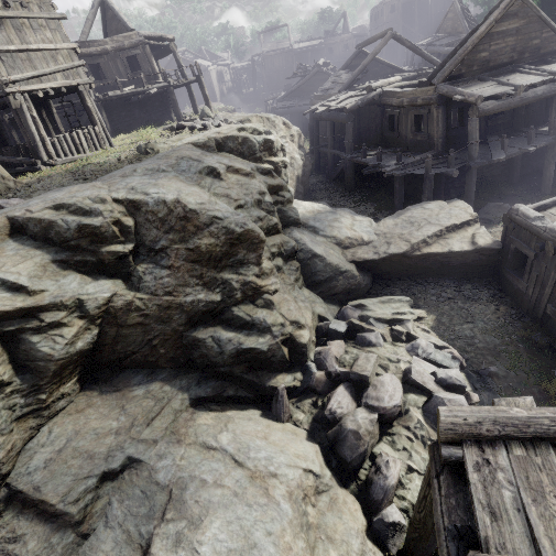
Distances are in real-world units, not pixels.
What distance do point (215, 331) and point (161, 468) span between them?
10.6 ft

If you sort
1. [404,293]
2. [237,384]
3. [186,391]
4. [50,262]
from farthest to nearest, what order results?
[404,293]
[237,384]
[186,391]
[50,262]

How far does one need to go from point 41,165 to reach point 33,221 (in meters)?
7.39

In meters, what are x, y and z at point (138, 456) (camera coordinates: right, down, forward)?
(-2.95, 3.73, 7.22)

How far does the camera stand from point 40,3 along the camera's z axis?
12614mm

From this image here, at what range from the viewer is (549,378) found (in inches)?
392

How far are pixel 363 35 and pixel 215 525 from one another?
66.5 meters

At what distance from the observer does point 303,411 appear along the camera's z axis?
9047 mm

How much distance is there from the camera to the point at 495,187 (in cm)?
1969

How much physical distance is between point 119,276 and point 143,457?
160 inches

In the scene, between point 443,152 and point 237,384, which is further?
point 443,152

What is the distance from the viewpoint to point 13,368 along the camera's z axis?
6.48m

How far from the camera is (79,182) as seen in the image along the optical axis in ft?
34.0

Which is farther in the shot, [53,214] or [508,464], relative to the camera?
[53,214]

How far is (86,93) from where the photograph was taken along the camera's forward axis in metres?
14.4

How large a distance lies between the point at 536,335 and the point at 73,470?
12.7 meters

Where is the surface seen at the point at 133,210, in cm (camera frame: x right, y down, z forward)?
(-352, -164, 827)

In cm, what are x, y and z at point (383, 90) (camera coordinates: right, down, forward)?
(607, -1093, 2095)

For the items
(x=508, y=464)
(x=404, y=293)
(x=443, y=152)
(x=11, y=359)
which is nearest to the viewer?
(x=508, y=464)

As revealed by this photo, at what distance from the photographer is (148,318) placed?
8175mm

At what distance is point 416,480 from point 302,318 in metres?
4.43

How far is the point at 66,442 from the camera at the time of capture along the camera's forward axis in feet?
22.9

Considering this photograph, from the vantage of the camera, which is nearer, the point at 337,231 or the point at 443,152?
the point at 337,231
